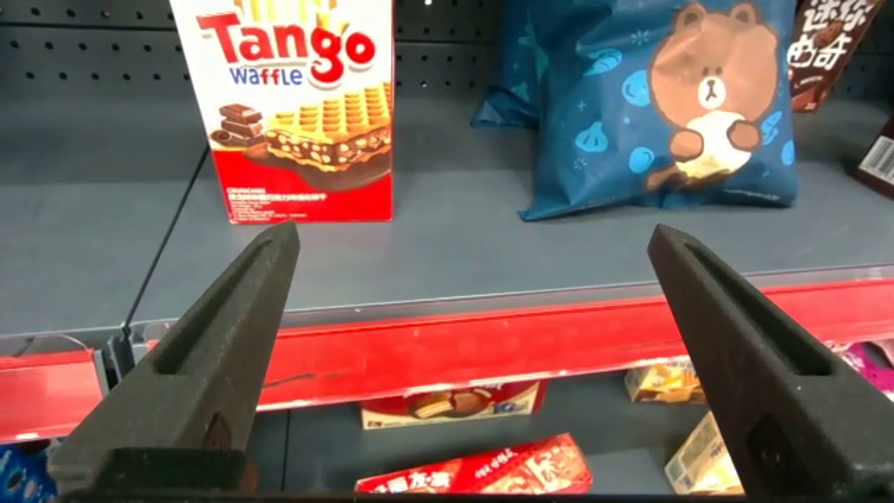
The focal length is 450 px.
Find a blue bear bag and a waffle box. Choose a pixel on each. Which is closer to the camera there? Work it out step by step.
Blue bear bag: at (668, 134), depth ≈ 26.2 cm
Waffle box: at (289, 57), depth ≈ 21.6 cm
Compare the depths: 21.6 < 26.2
Closer to the camera: waffle box
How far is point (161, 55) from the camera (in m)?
0.415
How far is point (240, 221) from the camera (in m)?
0.266
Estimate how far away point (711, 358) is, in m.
0.093
